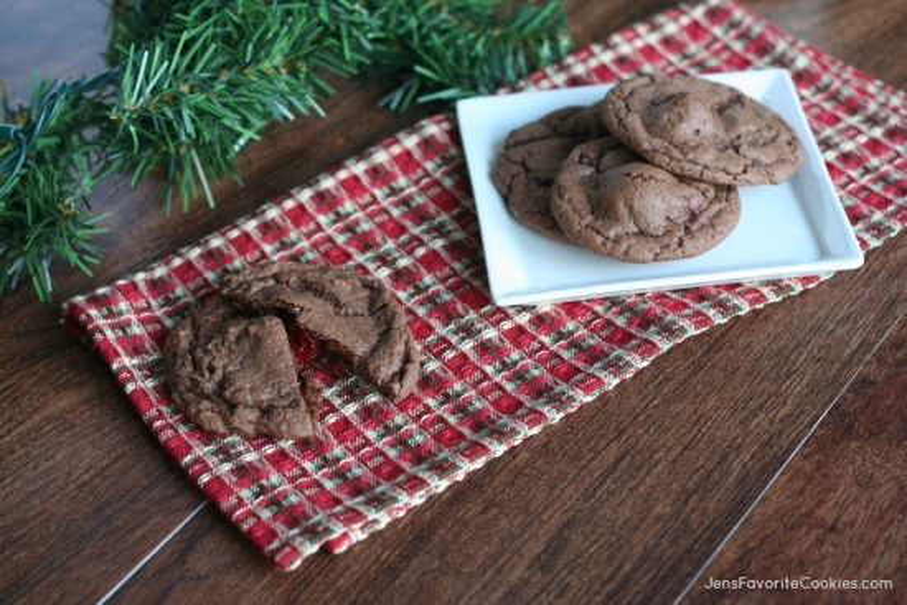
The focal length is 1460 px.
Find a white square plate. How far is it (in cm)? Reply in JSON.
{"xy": [586, 274], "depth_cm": 53.6}
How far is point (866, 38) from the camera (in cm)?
64.9
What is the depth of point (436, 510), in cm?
48.1
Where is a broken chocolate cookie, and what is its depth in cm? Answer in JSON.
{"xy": [337, 317], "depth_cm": 51.0}
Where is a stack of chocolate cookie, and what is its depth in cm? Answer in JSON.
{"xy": [645, 168], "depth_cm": 53.0}
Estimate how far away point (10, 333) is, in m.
0.536
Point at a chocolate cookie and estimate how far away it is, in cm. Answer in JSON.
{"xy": [703, 131], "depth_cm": 54.0}
